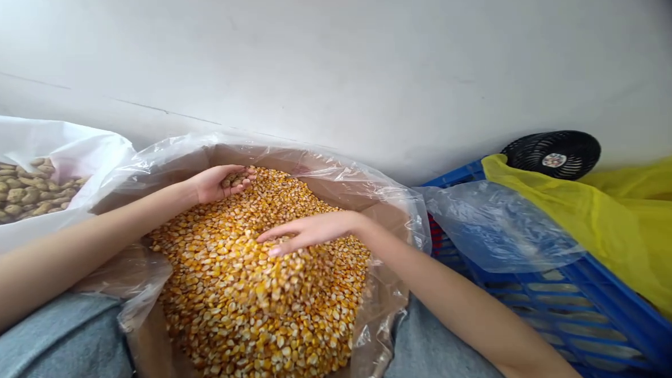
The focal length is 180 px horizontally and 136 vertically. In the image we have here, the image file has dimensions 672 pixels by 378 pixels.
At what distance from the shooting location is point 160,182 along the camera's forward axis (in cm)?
19.7

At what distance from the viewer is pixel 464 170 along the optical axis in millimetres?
492

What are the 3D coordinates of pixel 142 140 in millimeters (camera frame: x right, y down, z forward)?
(-411, -139, 291)

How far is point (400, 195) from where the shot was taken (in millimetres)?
403

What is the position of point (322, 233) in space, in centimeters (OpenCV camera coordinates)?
(-1.8, 6.9, 21.6)

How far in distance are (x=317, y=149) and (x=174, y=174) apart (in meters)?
0.272

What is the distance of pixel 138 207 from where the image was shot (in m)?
0.153

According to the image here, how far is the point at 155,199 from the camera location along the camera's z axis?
0.546 feet

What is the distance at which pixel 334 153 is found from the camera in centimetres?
40.4

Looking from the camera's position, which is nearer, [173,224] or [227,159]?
[173,224]

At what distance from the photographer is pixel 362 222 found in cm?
22.9

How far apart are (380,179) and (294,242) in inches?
10.63

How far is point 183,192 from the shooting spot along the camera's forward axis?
19.5 cm

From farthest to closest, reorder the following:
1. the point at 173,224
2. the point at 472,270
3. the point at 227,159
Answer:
the point at 472,270 > the point at 227,159 > the point at 173,224

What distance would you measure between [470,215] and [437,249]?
0.476 ft

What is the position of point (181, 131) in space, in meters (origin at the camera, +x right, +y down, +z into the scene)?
(-0.311, -0.158, 0.295)

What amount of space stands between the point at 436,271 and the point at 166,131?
525mm

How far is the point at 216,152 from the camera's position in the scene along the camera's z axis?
26.7 cm

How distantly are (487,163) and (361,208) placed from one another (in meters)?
0.259

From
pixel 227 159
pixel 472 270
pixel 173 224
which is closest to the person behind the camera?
pixel 173 224

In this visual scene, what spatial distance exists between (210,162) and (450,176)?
21.56 inches
